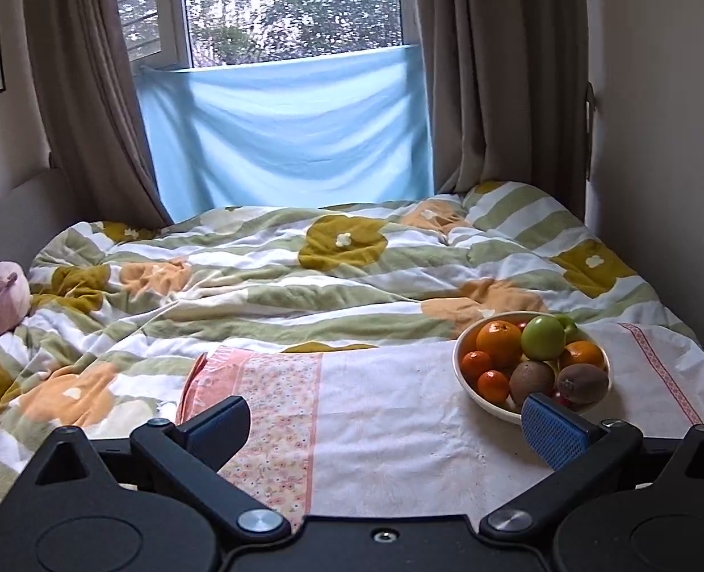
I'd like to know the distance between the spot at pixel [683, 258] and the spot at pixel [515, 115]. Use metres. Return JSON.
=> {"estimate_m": 0.726}
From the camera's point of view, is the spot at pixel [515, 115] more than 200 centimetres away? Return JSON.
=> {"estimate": false}
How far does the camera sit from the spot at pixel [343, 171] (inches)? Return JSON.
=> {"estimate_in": 66.0}
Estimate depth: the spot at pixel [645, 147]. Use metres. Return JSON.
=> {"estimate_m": 1.035}
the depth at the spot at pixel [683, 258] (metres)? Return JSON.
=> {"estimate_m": 0.931}
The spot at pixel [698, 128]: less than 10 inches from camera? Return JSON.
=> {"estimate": false}
